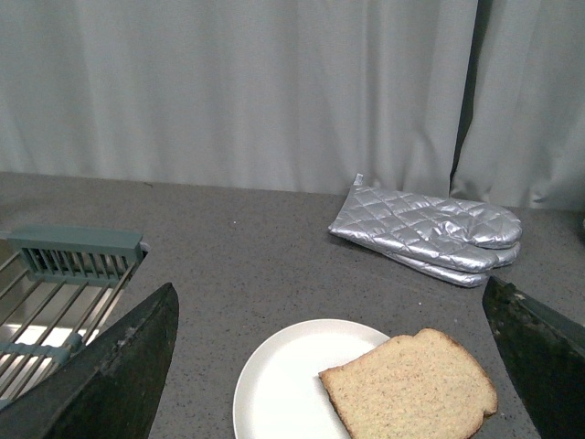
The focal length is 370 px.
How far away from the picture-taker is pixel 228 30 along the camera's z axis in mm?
529

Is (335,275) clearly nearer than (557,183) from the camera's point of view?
Yes

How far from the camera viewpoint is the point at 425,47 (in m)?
0.521

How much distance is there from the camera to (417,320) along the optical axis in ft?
1.422

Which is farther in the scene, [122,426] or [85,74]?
[85,74]

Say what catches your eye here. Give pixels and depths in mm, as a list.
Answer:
- rack [78,254]: 523 mm

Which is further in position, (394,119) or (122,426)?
(394,119)

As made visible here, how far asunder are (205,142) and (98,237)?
0.234 m

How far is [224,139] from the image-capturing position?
2.046 feet

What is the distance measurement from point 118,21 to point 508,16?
0.546 meters

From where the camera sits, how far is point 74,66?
1.871 feet

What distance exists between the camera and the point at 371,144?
61.7cm

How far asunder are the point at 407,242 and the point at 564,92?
34.6 centimetres

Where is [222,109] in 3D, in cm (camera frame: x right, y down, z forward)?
(-11.3, -18.9, 59.4)

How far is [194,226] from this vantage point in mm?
573

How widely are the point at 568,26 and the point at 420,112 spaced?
21.8 cm

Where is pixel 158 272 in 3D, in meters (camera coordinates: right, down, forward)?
(-0.179, 0.063, 0.488)

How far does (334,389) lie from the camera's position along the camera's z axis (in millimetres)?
336
